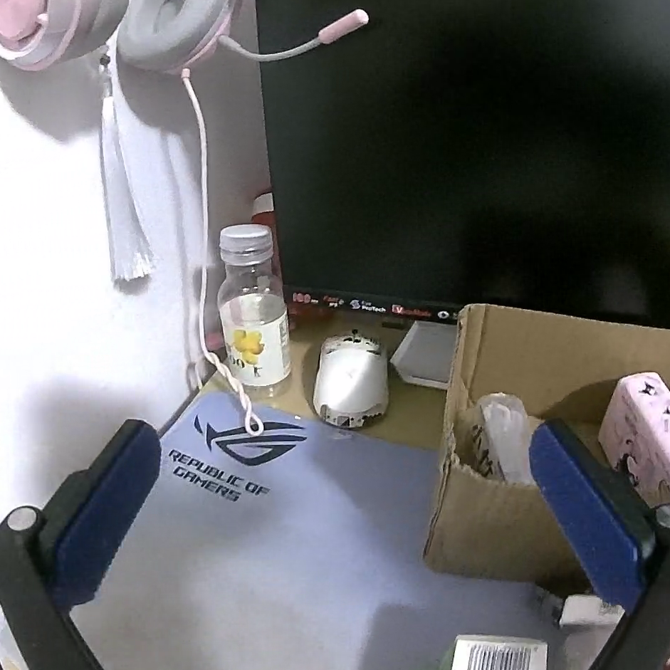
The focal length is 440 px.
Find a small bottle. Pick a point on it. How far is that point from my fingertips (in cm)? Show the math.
Where the fingertips would meet: at (343, 411), depth ~ 13.1 cm
Small bottle: at (250, 301), depth ~ 33.9 cm
Forward = object depth - fingertip depth = 33.9 - 13.1 = 20.8 cm
Right of the fingertips ~ -7.3 cm
Down from the fingertips ~ -3.1 cm
Total distance = sqrt(forward**2 + right**2 + down**2) = sqrt(20.8**2 + (-7.3)**2 + (-3.1)**2) = 22.3 cm
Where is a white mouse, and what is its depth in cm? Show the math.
Pixel: (349, 394)
Edge pixels: (316, 379), (386, 379)
Size in pixels = 386 - 316 = 70 px
Physical size ~ 5.8 cm
Depth = focal length * physical size / size in pixels = 440 * 5.8 / 70 = 36.5 cm
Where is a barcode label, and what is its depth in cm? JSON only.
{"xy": [488, 658], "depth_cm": 13.9}
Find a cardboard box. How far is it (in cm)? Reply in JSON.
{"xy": [492, 529], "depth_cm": 18.6}
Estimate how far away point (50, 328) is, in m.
0.25
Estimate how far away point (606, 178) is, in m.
0.23
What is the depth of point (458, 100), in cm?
23.1
